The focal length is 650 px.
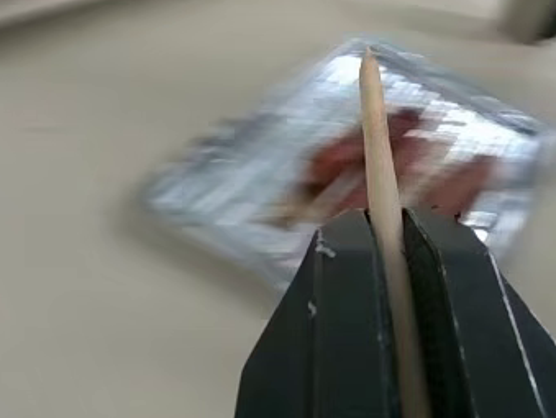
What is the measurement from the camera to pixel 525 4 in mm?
482

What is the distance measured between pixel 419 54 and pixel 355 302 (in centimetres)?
38.7

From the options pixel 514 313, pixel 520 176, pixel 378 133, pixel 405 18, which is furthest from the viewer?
pixel 405 18

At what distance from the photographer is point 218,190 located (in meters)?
0.278

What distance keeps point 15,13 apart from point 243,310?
224mm

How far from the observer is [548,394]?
2.39 inches

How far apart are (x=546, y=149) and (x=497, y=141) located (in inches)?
1.17

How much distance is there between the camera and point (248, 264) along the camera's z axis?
246 mm

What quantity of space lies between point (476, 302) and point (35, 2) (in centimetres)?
34.9

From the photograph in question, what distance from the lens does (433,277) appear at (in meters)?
0.073

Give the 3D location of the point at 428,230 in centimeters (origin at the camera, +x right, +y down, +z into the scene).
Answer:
(1.9, 0.3, 8.2)

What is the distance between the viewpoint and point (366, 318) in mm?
67

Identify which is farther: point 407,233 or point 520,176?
point 520,176

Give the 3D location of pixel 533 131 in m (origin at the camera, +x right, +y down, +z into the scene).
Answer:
(0.151, -0.046, 0.368)

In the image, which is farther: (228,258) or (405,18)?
(405,18)

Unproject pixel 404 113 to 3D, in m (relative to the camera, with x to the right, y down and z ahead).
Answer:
(0.069, -0.052, 0.349)

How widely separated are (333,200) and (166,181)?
0.072m

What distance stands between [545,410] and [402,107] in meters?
0.311

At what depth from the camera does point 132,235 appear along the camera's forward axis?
0.251m

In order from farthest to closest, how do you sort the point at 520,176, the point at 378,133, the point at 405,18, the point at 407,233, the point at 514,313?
the point at 405,18, the point at 520,176, the point at 378,133, the point at 407,233, the point at 514,313

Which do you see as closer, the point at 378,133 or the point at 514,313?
the point at 514,313

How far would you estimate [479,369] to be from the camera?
0.061 meters

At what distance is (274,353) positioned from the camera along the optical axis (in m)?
0.068
